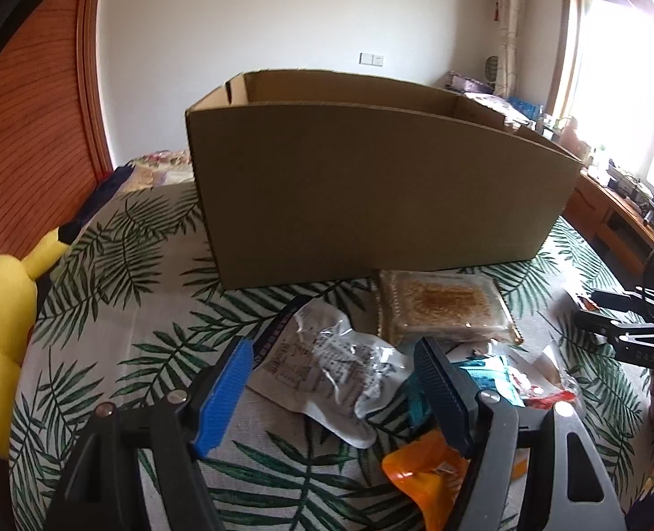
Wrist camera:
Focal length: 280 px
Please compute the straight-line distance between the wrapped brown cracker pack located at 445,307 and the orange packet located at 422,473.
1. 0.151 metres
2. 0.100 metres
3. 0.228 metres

2

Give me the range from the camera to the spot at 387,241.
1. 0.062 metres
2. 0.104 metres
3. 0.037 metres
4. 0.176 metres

4

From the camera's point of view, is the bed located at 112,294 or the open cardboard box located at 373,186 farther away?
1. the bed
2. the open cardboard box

1

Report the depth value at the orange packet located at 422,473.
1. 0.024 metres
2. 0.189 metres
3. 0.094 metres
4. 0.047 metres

3

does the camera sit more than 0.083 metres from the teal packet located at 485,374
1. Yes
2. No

1

